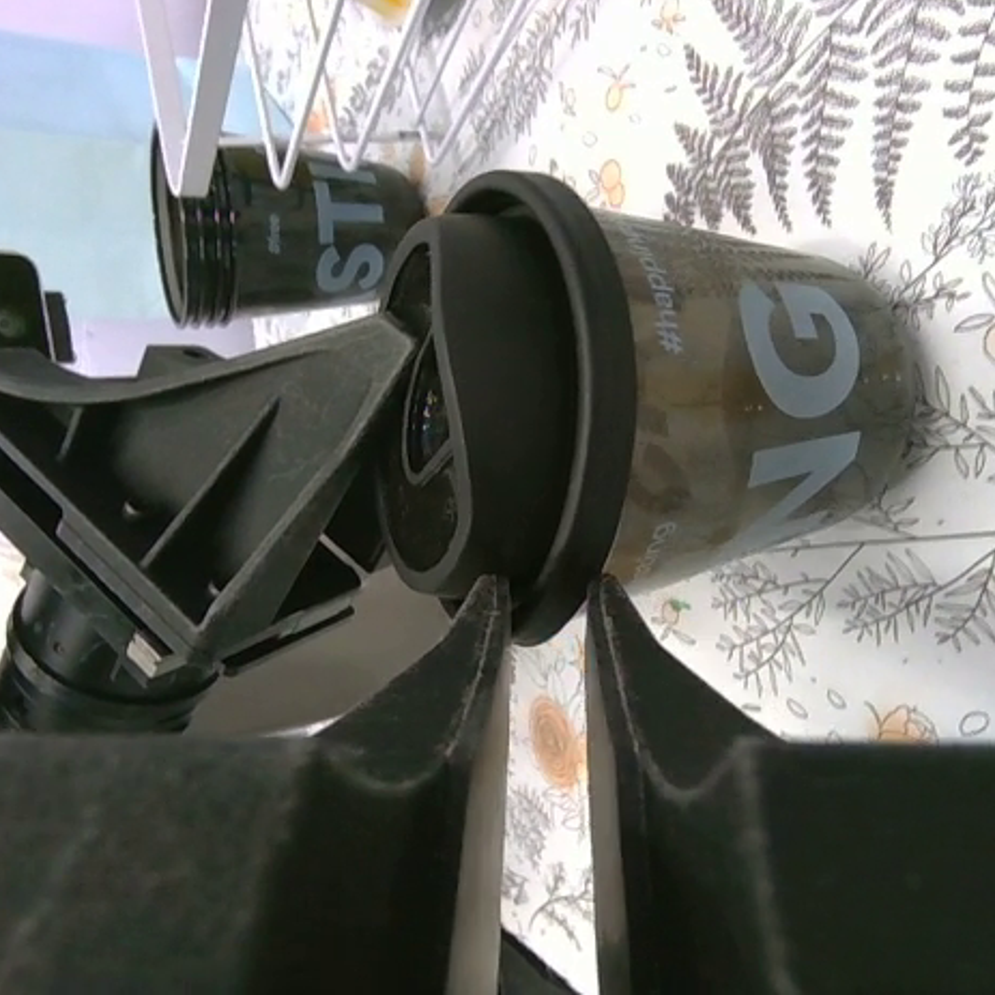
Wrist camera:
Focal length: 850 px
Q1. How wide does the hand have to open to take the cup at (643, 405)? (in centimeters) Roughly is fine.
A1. approximately 11 centimeters

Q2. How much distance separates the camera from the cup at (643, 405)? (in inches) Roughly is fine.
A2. approximately 5 inches

